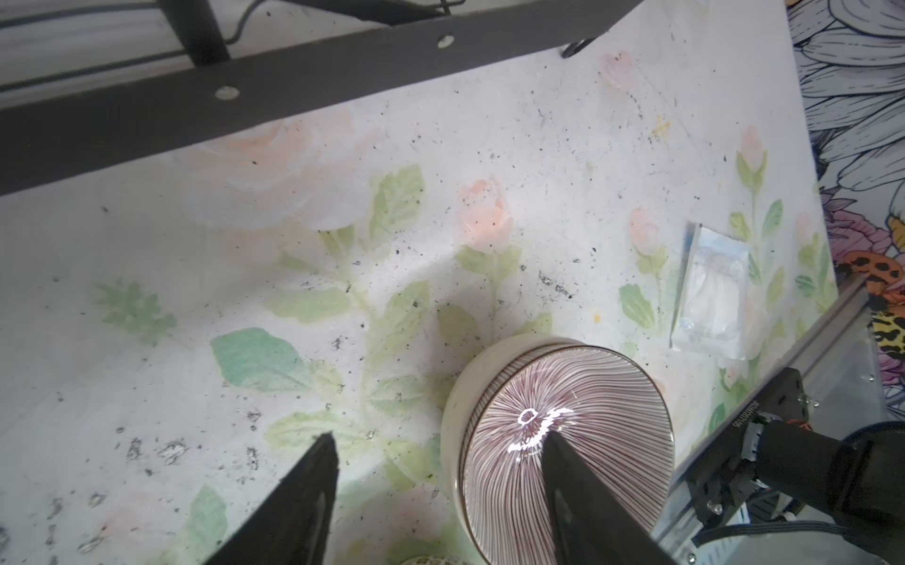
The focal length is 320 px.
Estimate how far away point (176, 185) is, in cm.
16.0
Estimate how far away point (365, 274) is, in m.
0.19
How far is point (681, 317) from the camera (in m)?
0.29
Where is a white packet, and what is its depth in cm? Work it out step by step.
Position in the image: (708, 328)
Edges: (707, 353), (724, 236)
Size in the image = sqrt((724 - 707)^2 + (353 - 236)^2) = 118 px
Actual size ≈ 10.8 cm
Distance = focal length * actual size / size in the image = 320 * 10.8 / 118 = 29.3 cm
